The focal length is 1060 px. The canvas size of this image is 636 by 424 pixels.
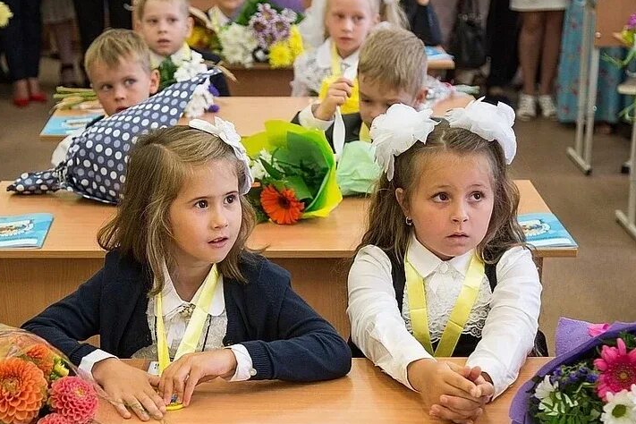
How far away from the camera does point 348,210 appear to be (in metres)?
2.80

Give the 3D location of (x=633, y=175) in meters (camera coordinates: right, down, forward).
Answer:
(1.40, -0.16, 4.78)

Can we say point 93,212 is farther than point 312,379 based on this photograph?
Yes

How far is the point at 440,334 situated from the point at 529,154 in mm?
4127

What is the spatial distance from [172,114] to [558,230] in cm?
104

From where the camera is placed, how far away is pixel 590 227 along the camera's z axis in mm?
4932

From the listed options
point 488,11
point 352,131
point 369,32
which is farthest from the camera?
point 488,11

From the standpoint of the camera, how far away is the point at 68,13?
7.64 meters

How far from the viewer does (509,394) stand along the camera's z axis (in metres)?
1.76

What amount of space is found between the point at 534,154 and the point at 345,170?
336 centimetres

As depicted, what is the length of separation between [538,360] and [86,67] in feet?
6.70

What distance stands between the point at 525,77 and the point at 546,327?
3.36m

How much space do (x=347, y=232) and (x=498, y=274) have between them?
0.65 m

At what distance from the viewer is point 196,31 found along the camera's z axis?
500cm

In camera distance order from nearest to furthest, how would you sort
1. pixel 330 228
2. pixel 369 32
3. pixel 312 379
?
1. pixel 312 379
2. pixel 330 228
3. pixel 369 32

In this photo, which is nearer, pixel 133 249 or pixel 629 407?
pixel 629 407

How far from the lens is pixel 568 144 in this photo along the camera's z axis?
20.6 ft

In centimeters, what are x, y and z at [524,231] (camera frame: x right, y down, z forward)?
(48, 4, 247)

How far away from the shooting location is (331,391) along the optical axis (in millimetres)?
1748

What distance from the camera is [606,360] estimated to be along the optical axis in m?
1.50

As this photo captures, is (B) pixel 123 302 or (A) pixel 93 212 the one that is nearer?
(B) pixel 123 302

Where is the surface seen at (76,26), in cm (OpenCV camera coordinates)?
(-191, -146, 833)

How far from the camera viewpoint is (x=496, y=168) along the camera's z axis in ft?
6.78
